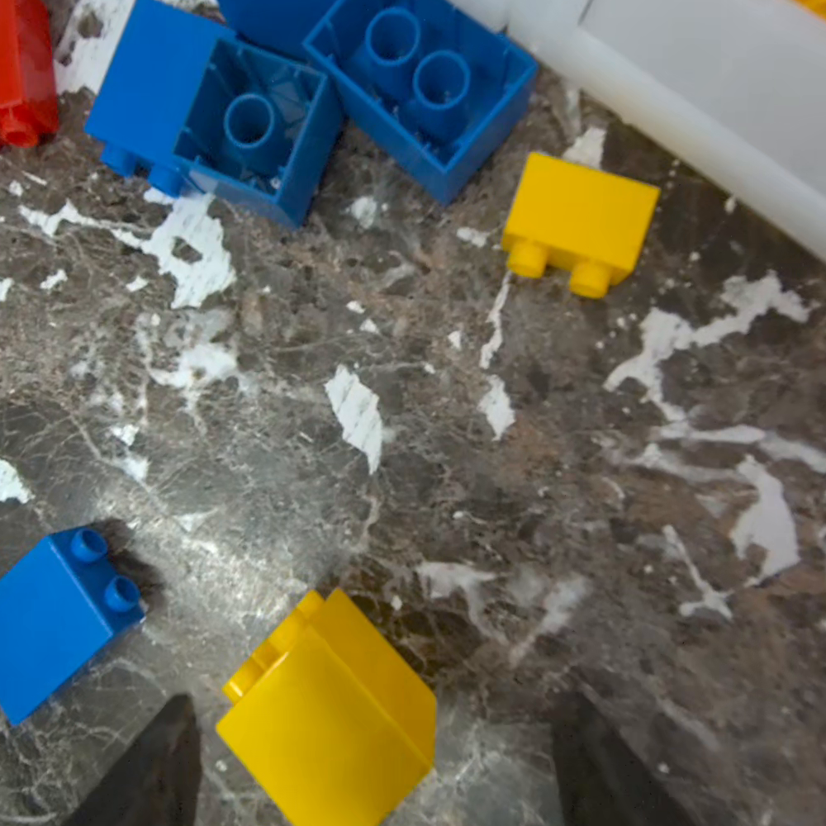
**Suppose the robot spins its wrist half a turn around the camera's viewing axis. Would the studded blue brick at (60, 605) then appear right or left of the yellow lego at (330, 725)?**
Right

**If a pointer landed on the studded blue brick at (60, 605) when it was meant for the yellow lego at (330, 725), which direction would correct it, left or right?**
Right

